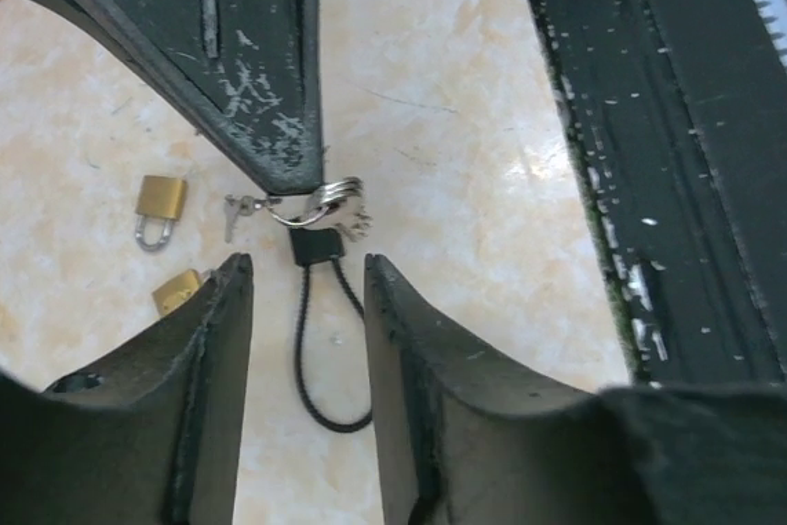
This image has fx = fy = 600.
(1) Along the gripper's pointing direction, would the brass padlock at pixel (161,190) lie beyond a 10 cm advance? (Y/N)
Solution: Y
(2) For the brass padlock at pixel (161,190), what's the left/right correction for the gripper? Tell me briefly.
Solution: I'd say 11.1 cm left.
